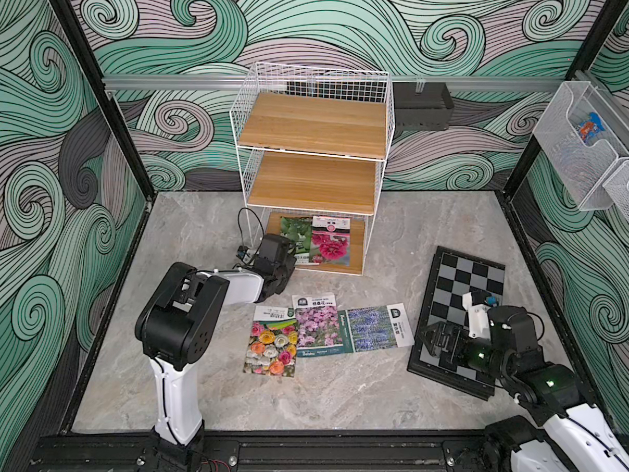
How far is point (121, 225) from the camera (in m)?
1.11
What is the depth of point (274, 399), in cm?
83.3
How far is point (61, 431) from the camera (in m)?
0.83
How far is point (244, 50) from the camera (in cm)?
93.4
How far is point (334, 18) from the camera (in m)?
0.87
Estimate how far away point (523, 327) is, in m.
0.58
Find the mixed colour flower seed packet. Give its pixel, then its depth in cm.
(271, 350), 89.7 cm
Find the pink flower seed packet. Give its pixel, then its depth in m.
(323, 329), 0.929 m
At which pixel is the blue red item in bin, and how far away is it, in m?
(588, 129), 0.852 m
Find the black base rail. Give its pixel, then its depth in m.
(423, 456), 0.769 m
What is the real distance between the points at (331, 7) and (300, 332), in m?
0.76
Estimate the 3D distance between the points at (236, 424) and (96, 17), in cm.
95.9
